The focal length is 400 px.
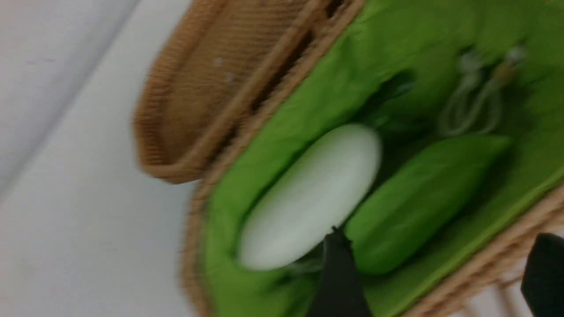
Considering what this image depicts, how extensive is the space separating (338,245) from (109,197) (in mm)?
367

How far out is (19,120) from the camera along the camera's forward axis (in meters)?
0.48

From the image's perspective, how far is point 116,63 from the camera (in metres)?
0.43

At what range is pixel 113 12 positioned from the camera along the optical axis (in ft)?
1.48

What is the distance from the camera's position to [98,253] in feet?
1.34

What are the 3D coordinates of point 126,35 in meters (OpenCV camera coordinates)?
(-0.172, -0.138, 0.433)

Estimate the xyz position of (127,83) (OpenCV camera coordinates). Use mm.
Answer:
(-168, -85, 425)

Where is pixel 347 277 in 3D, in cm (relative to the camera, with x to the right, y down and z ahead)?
(1.4, 2.5, 8.7)

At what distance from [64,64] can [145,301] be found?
29.1cm

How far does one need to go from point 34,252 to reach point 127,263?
128 millimetres

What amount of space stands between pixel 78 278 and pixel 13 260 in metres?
0.10

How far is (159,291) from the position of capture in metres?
0.38

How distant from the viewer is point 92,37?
457 mm

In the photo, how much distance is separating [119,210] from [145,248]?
0.169ft

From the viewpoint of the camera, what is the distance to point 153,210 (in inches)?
15.46

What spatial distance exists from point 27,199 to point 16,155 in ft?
0.20

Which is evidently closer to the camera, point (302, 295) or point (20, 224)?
point (302, 295)

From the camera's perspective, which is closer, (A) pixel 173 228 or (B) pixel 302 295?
(B) pixel 302 295

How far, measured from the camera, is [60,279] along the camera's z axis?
419 millimetres

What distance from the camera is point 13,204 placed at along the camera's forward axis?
1.517 feet

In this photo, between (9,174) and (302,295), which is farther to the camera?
(9,174)
